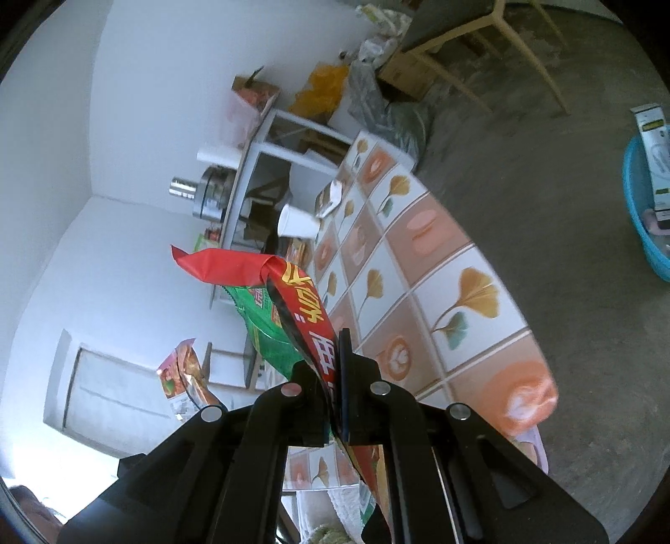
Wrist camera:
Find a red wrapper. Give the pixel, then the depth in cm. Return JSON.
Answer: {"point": [302, 309], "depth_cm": 11.0}
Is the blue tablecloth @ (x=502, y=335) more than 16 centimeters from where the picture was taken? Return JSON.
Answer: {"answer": null}
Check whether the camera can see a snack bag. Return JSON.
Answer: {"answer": true}
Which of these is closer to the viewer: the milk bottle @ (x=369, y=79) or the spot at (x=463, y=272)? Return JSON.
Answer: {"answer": null}
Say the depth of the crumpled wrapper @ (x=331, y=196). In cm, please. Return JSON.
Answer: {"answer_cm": 49.1}
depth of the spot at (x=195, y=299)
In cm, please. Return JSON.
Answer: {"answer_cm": 209.2}
